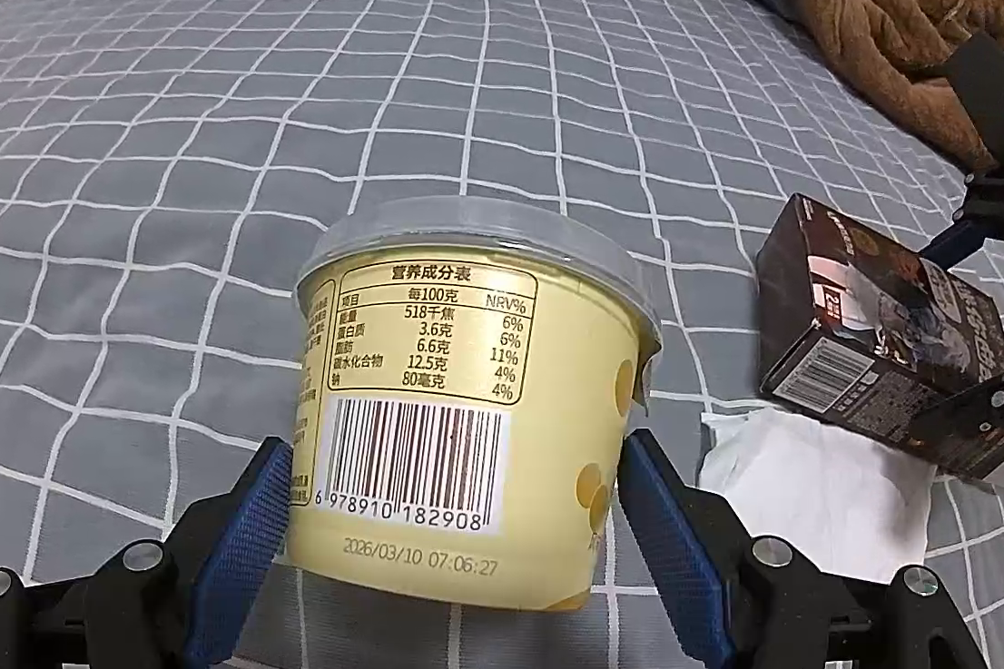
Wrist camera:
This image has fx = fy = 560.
The pale yellow lidded cup stays put while the box at (869, 349) is moved to it. Is that move closer to the camera or farther from the camera?
Answer: closer
Is the width of the pale yellow lidded cup too great for fingers that open to 0.1 metres? Answer yes or no.
Answer: no
Looking at the picture, would you say the pale yellow lidded cup is left or right of the box at (869, 349)?
Answer: left
